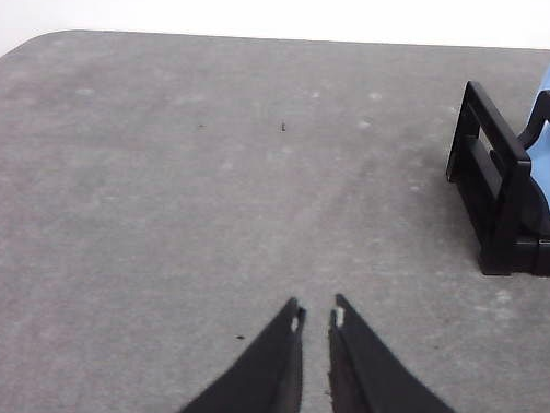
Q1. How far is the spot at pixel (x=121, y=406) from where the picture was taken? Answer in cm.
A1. around 23.3 centimeters

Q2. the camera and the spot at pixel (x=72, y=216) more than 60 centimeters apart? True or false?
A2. false

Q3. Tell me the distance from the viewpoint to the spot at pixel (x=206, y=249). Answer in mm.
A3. around 321 millimeters

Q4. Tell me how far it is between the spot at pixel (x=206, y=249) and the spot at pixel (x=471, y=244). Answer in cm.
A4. around 17.4 centimeters

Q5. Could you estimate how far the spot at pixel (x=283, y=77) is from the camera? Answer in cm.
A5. around 57.7 centimeters

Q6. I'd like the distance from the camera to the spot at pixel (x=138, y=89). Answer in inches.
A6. around 21.3 inches

